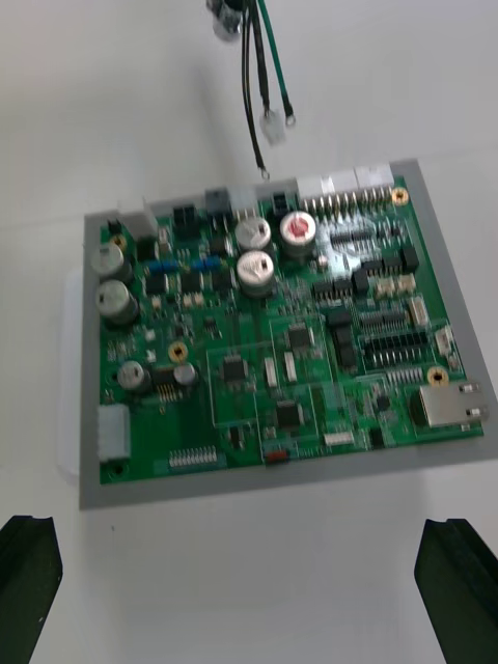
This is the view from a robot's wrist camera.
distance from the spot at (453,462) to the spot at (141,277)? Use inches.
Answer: Approx. 7 inches
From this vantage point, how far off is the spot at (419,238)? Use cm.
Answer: Approx. 20 centimeters
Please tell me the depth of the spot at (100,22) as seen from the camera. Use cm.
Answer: Approx. 53 centimeters
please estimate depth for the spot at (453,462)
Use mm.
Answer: Approx. 172 millimeters
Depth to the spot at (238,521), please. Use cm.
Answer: Approx. 30 centimeters
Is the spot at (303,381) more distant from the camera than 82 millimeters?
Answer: Yes
